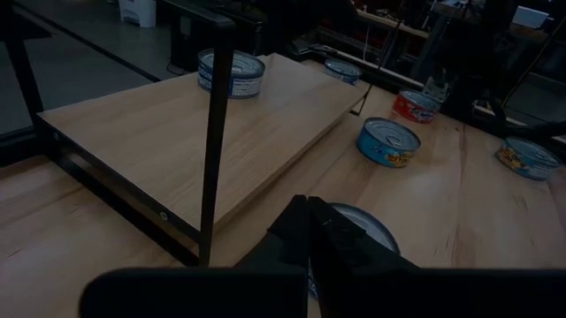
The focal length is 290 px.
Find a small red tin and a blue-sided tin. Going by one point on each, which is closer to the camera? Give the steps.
Small red tin: pixel (416, 106), depth ≈ 54.3 cm
Blue-sided tin: pixel (387, 141), depth ≈ 39.3 cm
Comparison: 39.3 < 54.3
Closer to the camera: blue-sided tin
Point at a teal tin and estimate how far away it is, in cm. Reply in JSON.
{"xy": [533, 162], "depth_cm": 46.2}
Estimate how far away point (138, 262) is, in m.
0.210
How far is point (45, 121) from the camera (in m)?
0.247
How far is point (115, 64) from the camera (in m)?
2.322
